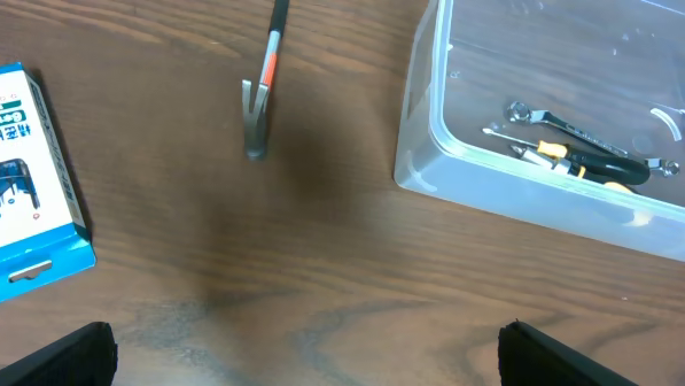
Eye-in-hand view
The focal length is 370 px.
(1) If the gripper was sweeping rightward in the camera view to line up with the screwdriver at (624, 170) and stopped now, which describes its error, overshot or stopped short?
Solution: stopped short
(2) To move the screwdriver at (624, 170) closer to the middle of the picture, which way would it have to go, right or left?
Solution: left
